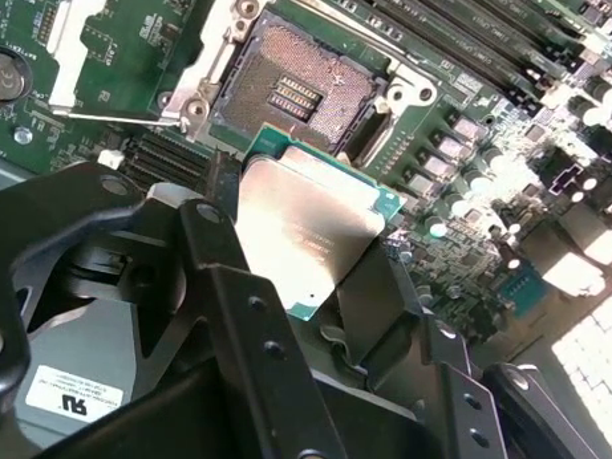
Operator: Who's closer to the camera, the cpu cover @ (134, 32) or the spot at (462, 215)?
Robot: the cpu cover @ (134, 32)
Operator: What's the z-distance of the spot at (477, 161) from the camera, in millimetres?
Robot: 249 mm
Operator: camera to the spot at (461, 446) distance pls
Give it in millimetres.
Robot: 81 mm
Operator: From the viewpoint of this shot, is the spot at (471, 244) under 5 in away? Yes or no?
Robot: no
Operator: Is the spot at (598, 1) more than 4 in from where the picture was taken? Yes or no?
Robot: yes
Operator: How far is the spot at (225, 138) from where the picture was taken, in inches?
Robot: 9.2 in
